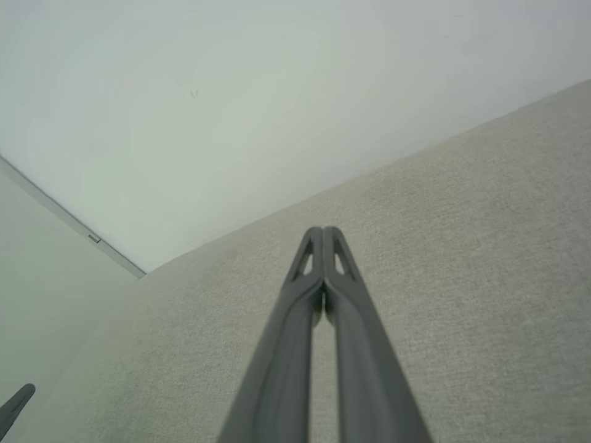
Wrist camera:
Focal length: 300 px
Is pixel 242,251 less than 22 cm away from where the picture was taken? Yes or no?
no

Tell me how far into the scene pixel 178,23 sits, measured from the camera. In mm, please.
approximately 590 mm

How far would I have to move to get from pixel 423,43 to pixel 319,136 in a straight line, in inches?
approximately 10.5 in

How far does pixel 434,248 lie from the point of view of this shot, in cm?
approximately 27.2 cm

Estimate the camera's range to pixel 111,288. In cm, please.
approximately 106.2 cm

